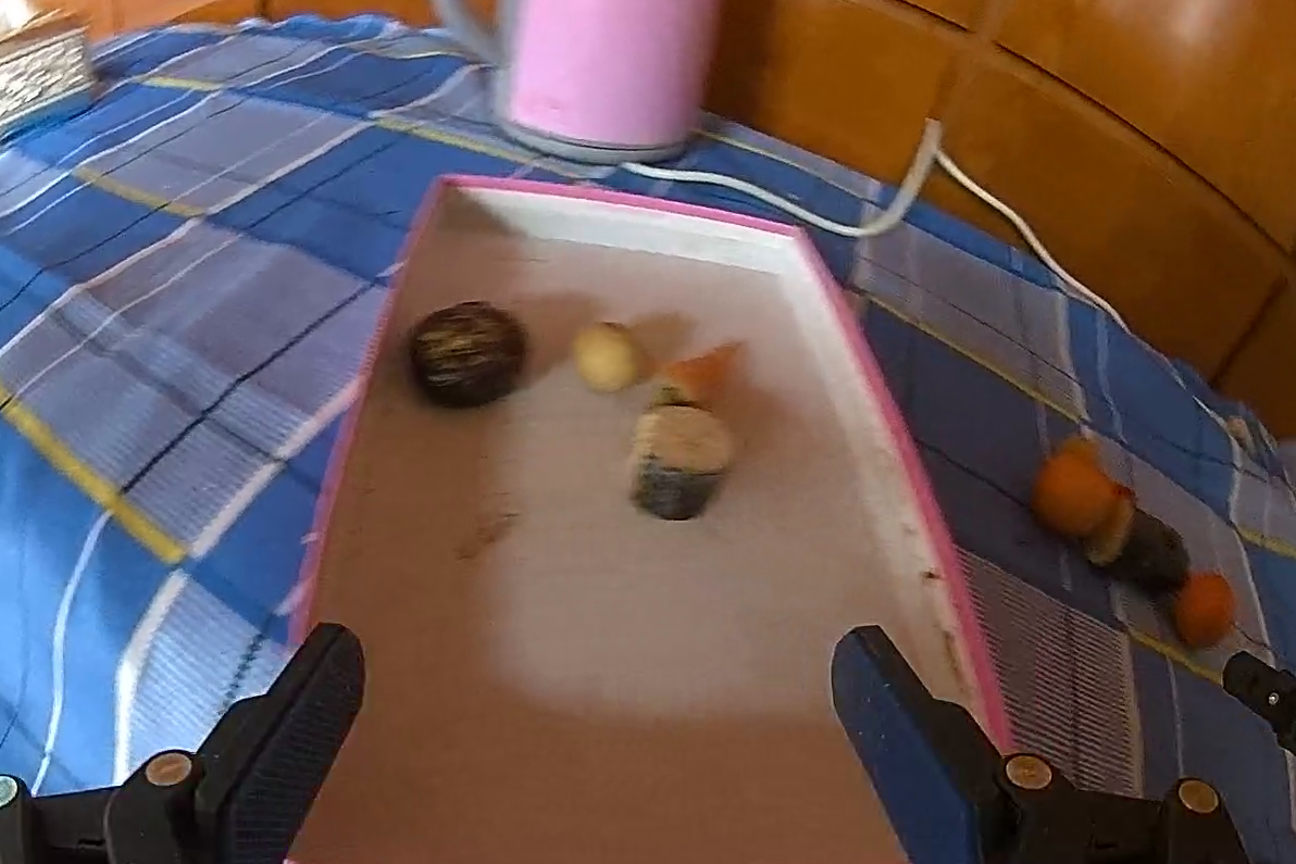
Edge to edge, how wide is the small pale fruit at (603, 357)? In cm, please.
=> 2.5 cm.
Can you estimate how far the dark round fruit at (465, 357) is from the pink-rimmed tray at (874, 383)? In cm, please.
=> 15.5 cm.
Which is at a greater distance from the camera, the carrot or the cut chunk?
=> The carrot.
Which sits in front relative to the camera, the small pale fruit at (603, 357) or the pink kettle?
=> The small pale fruit.
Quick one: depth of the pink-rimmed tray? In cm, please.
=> 24.5 cm.
